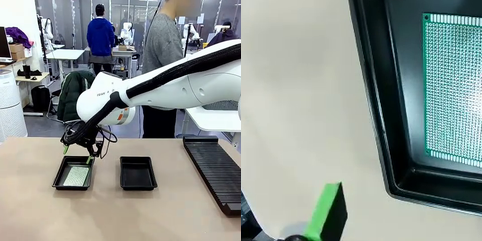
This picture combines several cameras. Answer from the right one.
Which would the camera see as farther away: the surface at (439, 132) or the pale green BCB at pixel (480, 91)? The surface at (439, 132).
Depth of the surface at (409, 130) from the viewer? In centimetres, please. 26.7cm.
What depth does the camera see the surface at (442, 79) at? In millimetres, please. 228mm.
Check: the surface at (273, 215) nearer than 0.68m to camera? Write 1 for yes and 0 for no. 1
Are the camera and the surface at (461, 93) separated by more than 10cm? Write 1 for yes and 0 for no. 1
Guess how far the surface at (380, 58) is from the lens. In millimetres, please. 230mm.
